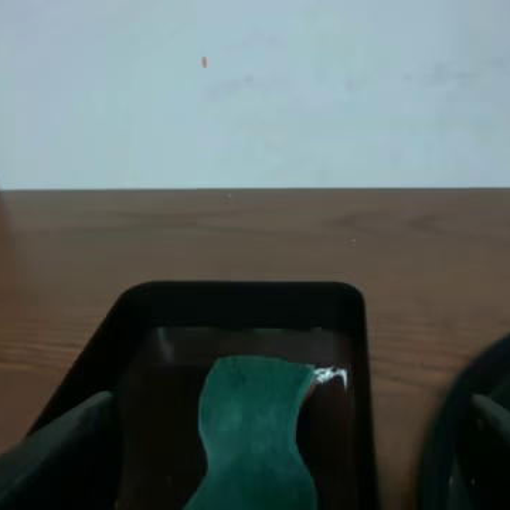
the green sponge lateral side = left
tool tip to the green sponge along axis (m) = 0.150
